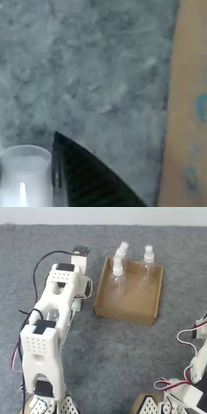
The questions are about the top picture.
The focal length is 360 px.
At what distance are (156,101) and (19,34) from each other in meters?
0.068

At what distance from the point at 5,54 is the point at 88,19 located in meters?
0.038

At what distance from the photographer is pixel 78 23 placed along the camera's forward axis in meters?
0.152

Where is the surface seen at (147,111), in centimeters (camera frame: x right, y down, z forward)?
(2.0, 0.4, 16.9)

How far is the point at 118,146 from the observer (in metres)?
0.172

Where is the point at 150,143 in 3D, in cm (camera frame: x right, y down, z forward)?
(2.2, 1.8, 17.4)

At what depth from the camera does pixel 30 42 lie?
0.151 meters

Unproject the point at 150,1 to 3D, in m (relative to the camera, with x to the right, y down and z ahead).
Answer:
(0.019, -0.042, 0.155)

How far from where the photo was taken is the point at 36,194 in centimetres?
13.1

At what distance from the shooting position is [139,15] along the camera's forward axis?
0.511 feet

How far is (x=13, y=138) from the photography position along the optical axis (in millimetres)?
163

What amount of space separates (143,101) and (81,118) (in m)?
0.029

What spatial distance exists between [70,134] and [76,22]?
5.0cm

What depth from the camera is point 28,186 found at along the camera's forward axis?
12.8 cm

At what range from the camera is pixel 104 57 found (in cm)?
15.9

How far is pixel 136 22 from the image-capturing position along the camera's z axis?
0.513 feet

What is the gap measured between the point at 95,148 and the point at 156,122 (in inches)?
1.19
